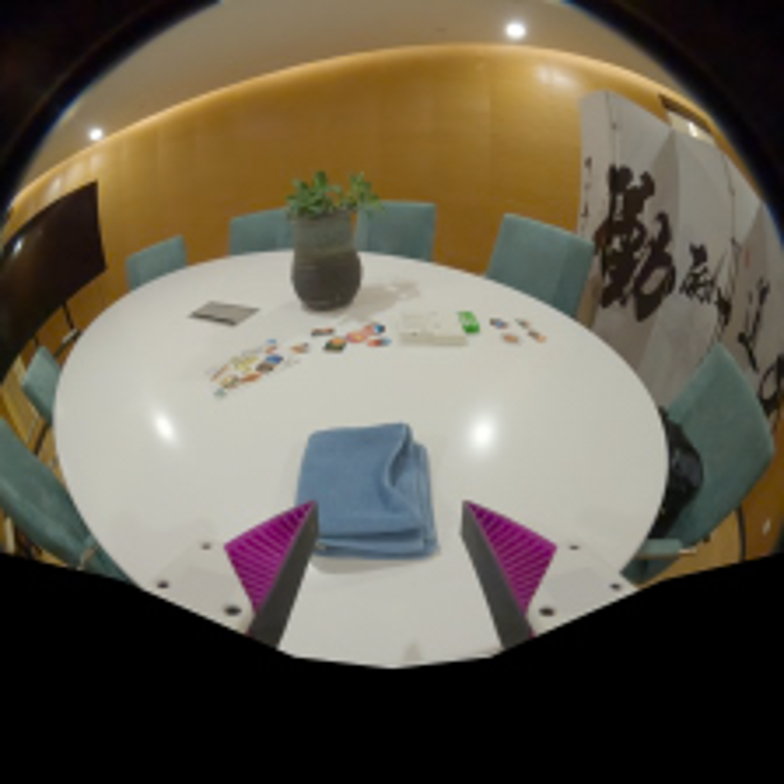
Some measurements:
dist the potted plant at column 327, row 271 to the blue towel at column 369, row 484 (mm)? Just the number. 582
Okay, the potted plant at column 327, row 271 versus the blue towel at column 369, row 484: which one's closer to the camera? blue towel
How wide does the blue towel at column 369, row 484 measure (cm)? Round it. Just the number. 17
